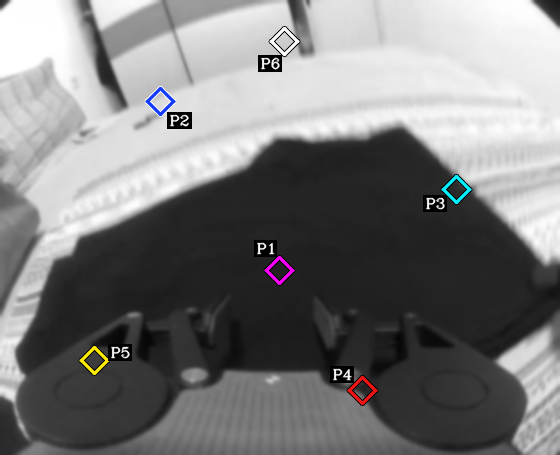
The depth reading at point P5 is 0.06 metres.
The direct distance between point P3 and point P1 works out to 0.17 metres.
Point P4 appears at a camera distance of 0.05 metres.
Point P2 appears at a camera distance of 1.01 metres.
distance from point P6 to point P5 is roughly 2.03 metres
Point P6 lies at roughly 1.46 metres from the camera.
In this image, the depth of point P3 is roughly 0.18 metres.
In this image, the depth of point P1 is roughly 0.18 metres.
